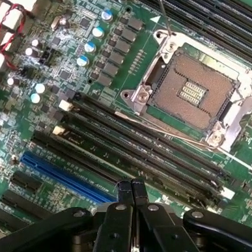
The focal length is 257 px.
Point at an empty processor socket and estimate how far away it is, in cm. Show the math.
Position in the image: (191, 92)
Edge pixels: (162, 74), (222, 110)
Apparent size = √((222 - 162)² + (110 - 74)²) = 70 px
Actual size ≈ 5.8 cm
Distance = focal length · actual size / apparent size = 257 · 5.8 / 70 = 21.3 cm
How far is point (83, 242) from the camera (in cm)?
9.6
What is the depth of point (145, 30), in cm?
20.9
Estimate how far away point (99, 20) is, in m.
0.210
